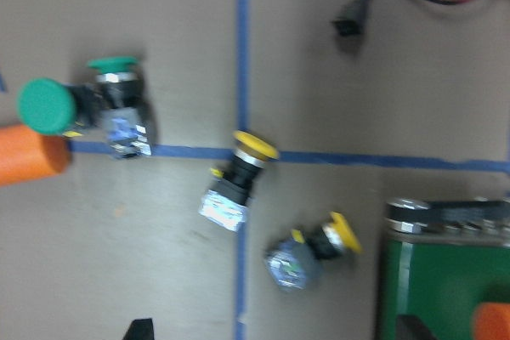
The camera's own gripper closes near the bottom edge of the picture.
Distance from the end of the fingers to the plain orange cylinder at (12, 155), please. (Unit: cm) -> 25.3
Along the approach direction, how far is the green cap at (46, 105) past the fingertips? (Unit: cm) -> 11.9
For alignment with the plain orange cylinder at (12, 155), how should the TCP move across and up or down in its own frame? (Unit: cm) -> left by 19.1 / up by 6.3
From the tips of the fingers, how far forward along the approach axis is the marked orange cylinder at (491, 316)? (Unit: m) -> 0.123
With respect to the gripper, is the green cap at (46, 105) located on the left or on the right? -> left
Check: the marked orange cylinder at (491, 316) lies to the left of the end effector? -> no
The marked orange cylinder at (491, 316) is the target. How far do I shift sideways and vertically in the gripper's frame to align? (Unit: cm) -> right by 17.0 / down by 5.3
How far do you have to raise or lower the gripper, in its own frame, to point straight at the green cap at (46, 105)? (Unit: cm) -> up by 9.8
